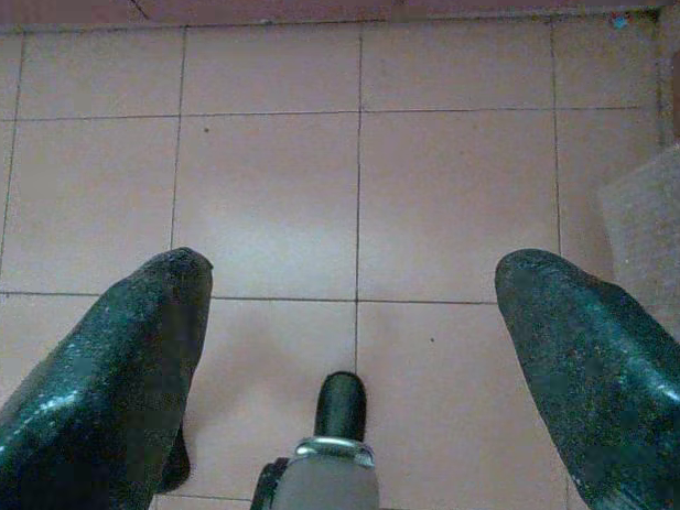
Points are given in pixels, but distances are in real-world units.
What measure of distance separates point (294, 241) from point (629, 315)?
0.620 metres

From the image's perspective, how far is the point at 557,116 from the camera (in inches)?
25.95

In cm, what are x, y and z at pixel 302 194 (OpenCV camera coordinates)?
(-5.7, -9.3, 68.2)

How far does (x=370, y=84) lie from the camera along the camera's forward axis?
690 mm

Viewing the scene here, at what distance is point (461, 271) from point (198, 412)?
435 millimetres

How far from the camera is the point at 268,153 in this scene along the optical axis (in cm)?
69.4

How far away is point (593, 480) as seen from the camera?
6.9 centimetres

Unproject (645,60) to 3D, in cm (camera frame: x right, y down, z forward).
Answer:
(45.4, -29.0, 65.5)

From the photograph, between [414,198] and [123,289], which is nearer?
[123,289]

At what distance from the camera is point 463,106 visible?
2.209ft

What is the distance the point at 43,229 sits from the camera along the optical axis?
716mm

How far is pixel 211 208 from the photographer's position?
0.692m

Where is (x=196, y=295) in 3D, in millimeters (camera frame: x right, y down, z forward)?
(-29, 8, 89)

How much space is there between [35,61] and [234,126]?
1.243 feet

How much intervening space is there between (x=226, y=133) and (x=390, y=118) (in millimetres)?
260

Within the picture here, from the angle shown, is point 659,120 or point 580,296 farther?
point 659,120

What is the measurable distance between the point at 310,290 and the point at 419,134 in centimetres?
28.8

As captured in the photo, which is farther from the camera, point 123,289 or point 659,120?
point 659,120

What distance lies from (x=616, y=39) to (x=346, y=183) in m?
0.462

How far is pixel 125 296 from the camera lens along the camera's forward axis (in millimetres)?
72

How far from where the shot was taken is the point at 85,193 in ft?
2.347
